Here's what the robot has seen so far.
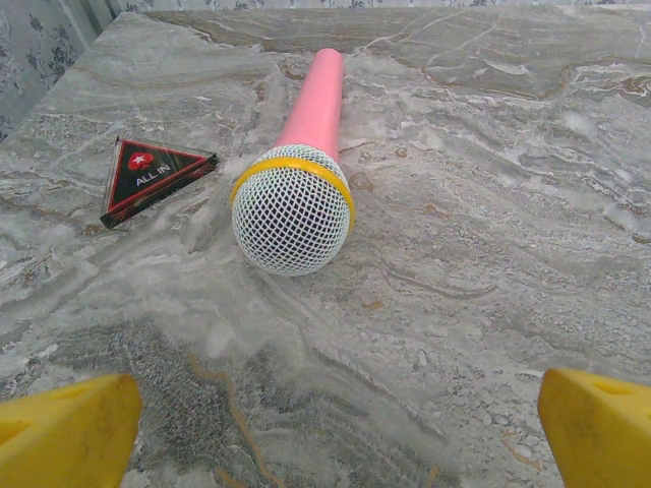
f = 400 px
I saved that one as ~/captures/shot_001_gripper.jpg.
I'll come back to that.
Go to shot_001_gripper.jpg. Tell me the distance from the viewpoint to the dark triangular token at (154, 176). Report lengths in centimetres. 21.9
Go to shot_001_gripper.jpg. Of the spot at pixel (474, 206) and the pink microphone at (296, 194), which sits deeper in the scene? spot at pixel (474, 206)
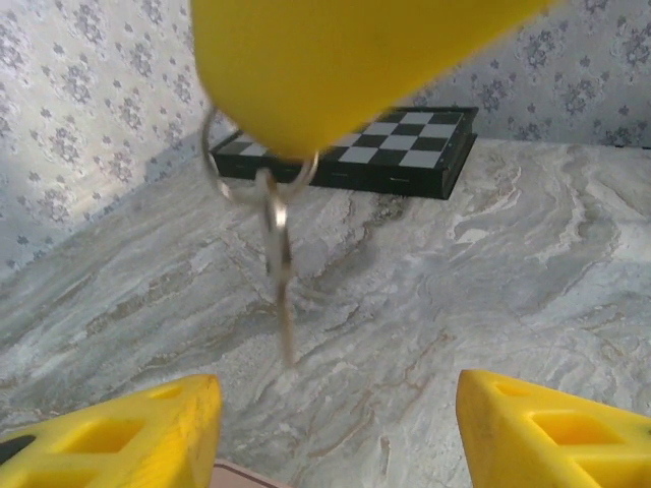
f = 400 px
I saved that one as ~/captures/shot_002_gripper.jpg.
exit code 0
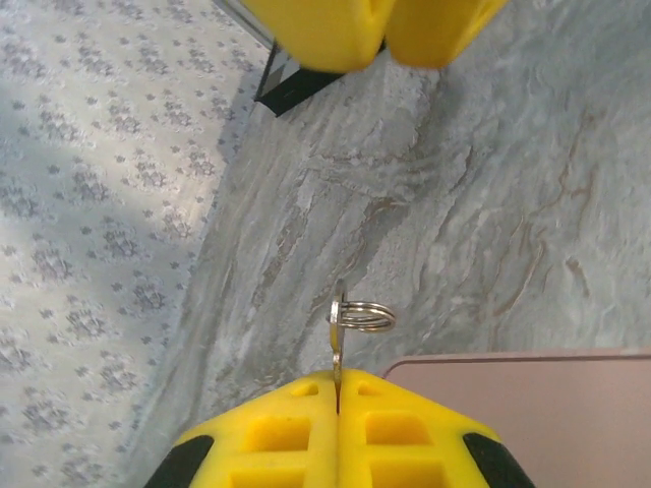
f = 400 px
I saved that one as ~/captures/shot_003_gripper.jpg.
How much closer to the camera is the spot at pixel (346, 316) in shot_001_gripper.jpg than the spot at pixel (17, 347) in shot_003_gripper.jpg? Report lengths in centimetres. 30.4
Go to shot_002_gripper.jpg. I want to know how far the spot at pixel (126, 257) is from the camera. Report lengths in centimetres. 48.2
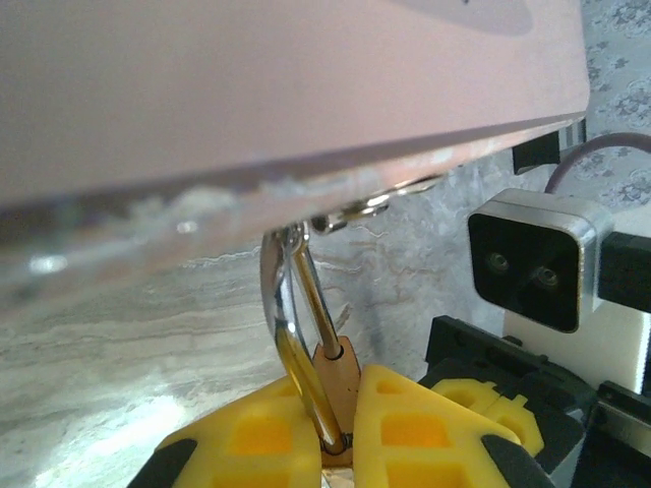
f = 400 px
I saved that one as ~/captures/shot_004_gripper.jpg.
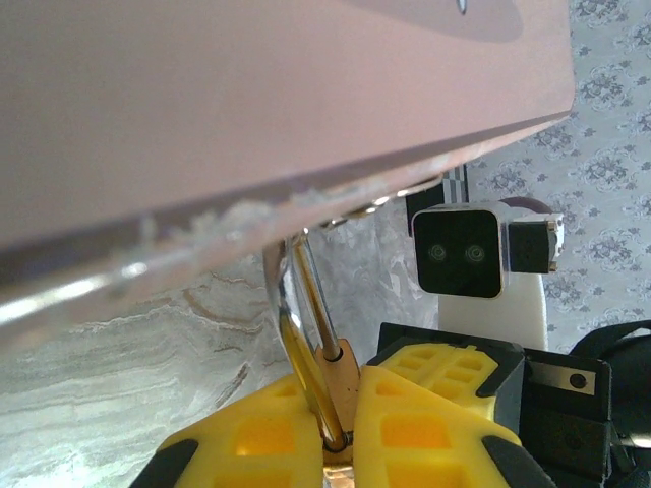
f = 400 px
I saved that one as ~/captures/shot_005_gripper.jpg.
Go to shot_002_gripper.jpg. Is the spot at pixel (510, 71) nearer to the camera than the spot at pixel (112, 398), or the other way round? spot at pixel (112, 398)
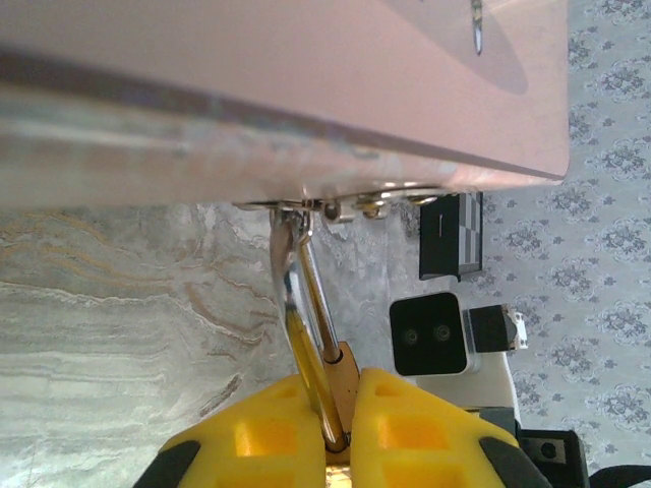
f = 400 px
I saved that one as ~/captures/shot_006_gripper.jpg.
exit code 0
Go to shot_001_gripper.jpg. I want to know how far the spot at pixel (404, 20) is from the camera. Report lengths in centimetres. 33.5
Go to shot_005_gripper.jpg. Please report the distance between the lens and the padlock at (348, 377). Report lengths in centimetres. 8.4
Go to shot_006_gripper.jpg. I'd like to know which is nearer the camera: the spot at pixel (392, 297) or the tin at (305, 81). tin at (305, 81)
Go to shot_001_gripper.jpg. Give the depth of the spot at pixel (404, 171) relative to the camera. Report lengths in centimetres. 22.3
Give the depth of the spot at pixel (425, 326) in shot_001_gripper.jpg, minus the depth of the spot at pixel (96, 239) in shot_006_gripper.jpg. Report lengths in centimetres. 5.2
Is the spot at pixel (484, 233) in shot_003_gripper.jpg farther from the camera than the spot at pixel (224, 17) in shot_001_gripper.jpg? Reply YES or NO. NO
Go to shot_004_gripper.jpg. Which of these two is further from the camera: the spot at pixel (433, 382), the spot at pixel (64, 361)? spot at pixel (433, 382)
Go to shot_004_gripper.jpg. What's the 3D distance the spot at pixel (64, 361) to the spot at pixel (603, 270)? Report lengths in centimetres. 15.6
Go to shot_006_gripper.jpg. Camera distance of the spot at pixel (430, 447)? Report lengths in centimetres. 6.3
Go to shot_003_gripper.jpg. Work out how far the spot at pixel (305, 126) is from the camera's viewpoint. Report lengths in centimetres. 52.0
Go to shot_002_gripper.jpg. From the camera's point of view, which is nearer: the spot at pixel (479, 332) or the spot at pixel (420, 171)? spot at pixel (479, 332)
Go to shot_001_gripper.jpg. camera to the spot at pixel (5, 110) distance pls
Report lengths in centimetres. 32.1
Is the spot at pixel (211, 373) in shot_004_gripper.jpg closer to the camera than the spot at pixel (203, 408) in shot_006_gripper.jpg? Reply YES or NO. YES
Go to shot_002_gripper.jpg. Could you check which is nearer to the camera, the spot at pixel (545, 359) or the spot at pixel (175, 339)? spot at pixel (545, 359)
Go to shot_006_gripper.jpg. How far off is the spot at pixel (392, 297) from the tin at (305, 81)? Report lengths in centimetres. 31.6
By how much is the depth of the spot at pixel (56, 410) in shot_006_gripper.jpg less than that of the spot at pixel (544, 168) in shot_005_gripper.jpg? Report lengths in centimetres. 49.5
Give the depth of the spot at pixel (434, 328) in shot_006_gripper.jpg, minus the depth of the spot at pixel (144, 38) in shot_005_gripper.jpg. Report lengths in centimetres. 15.7
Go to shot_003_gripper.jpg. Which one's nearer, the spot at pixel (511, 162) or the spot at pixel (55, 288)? spot at pixel (511, 162)
